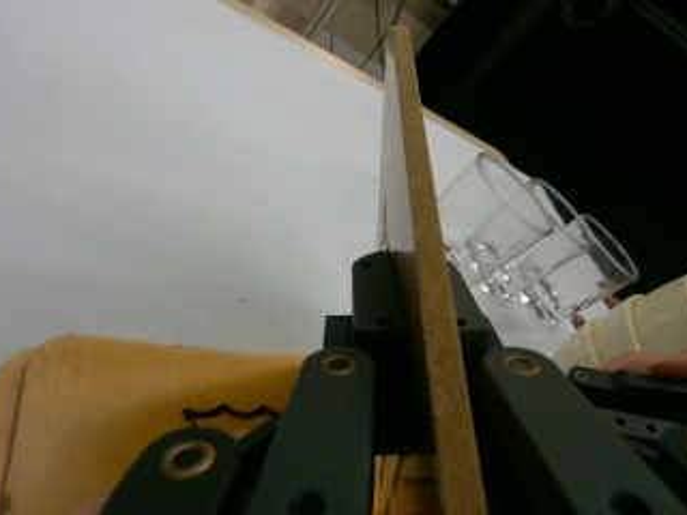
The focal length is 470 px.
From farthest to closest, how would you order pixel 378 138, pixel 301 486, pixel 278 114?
1. pixel 378 138
2. pixel 278 114
3. pixel 301 486

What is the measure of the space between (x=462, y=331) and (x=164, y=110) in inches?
10.06

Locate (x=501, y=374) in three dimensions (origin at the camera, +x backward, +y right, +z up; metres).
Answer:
(-0.065, 0.023, -0.017)

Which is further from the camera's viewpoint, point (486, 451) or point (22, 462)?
point (22, 462)

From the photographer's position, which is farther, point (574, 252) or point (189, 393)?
point (574, 252)

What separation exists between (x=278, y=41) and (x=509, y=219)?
11.68 inches

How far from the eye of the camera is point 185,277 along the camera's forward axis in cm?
21.1

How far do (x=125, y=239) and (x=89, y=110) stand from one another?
3.26 inches

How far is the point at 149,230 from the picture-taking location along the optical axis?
215 mm

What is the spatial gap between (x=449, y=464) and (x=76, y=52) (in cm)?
29.5

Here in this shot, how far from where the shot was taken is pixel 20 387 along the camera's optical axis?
0.140m

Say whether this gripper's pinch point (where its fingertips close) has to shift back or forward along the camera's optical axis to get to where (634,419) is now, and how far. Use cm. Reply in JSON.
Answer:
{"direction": "forward", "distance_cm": 5.6}

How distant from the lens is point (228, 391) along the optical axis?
17.5 cm

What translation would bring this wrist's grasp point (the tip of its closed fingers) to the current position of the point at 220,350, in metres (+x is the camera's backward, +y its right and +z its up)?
(-0.074, -0.063, -0.029)

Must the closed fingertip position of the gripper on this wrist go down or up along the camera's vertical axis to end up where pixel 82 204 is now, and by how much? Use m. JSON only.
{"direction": "up", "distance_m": 0.030}

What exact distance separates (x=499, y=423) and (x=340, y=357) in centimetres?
2.6

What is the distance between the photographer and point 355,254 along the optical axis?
0.306 m

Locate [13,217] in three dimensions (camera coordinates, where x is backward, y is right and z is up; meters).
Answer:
(-0.180, -0.125, 0.015)

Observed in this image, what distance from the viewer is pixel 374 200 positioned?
37.0 centimetres

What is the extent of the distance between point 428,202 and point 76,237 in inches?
6.40

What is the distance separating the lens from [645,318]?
257mm

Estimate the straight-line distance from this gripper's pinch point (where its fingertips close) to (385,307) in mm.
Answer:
25

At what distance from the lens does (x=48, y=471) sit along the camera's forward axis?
0.128 meters

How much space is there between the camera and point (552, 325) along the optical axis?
0.432 metres

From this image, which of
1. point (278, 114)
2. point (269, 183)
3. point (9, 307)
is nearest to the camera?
point (9, 307)

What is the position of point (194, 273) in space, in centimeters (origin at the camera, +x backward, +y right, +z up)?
(-21.5, -6.8, -0.7)
